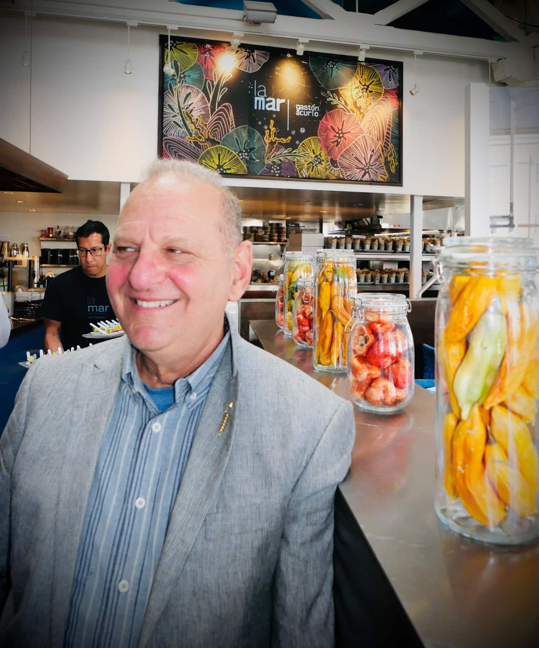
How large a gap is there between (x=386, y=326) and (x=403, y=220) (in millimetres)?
7822

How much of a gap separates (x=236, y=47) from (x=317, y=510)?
510cm

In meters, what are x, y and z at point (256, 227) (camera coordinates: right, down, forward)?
(-0.23, -1.70, 8.09)

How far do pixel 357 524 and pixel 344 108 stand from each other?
534 centimetres

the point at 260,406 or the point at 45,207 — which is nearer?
the point at 260,406

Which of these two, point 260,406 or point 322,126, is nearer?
point 260,406

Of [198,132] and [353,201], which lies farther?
[353,201]

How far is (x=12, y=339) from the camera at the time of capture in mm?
4004

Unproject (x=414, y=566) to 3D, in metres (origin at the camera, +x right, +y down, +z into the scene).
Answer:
(0.17, 0.29, 0.55)

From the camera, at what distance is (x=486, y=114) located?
3430 millimetres

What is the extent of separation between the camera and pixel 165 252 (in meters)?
0.97

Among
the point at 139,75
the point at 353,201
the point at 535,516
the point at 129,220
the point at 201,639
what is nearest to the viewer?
the point at 535,516

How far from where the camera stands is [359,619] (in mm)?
668

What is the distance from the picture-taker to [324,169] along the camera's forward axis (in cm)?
517

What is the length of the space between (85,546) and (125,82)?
4958 millimetres

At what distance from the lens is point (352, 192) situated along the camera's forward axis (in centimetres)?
535

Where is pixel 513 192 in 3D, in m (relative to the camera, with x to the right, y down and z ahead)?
(1.95, -1.05, 3.69)

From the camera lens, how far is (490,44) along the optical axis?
5180mm

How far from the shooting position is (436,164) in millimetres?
5496

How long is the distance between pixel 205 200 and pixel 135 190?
0.51ft

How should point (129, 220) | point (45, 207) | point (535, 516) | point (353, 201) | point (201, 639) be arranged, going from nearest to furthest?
point (535, 516)
point (201, 639)
point (129, 220)
point (353, 201)
point (45, 207)

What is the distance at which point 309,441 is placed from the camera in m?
0.82

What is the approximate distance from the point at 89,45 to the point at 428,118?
3794 mm
